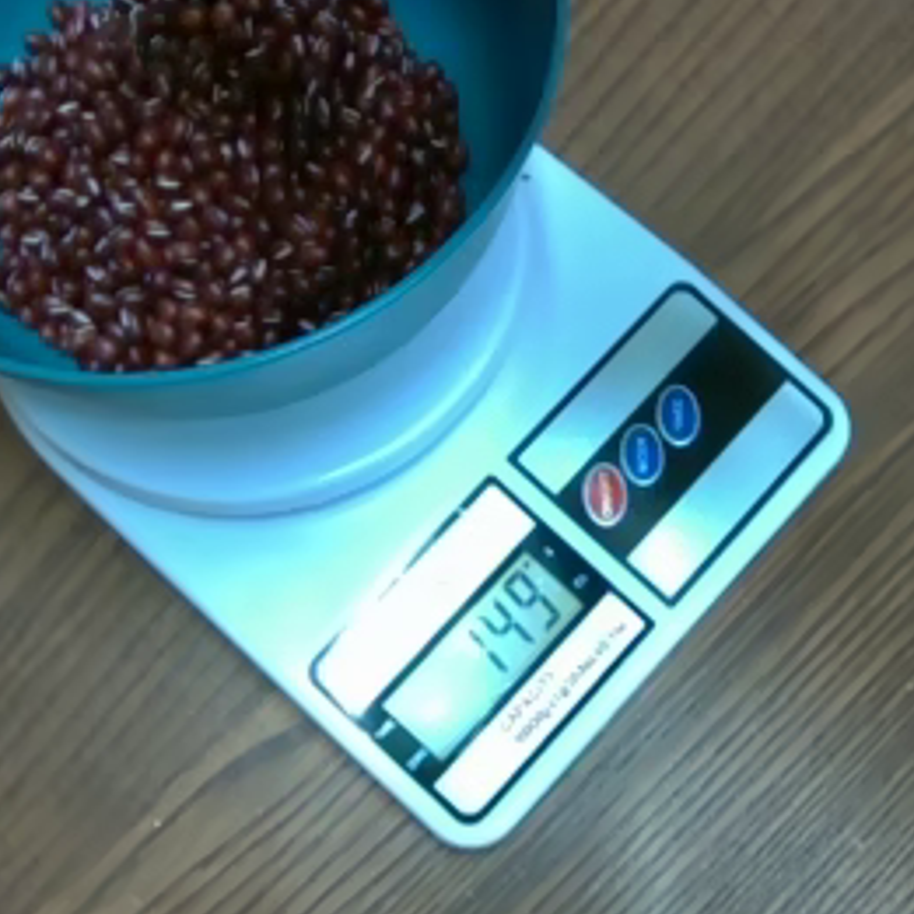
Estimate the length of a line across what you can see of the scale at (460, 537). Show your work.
Actual size ≈ 15.1 cm
Edge pixels: (226, 636), (628, 216)
Apparent size = √((628 - 226)² + (636 - 216)²) = 581 px
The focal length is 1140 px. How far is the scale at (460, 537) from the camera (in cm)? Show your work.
Depth = focal length × actual size / apparent size = 1140 × 15.1 / 581 = 29.6 cm
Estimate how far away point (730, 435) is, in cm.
29.1
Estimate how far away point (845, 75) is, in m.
0.34
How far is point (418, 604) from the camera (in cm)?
27.9
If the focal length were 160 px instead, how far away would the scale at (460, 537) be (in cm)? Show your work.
Depth = focal length × actual size / apparent size = 160 × 15.1 / 581 = 4.2 cm
